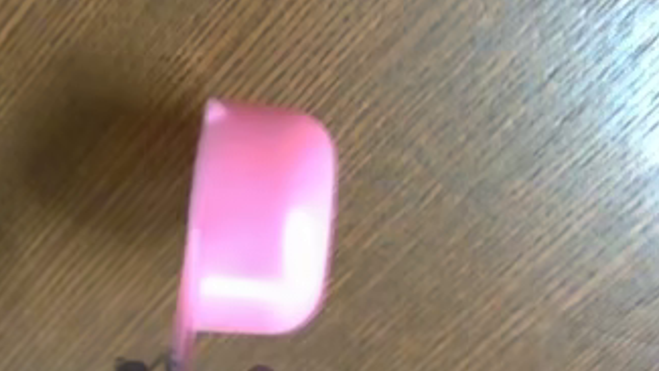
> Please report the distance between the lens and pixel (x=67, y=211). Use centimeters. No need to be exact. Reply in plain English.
It's 16cm away.
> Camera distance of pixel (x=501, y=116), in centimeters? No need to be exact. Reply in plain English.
Around 17cm.
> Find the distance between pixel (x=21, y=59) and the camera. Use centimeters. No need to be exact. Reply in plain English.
Its depth is about 15cm.
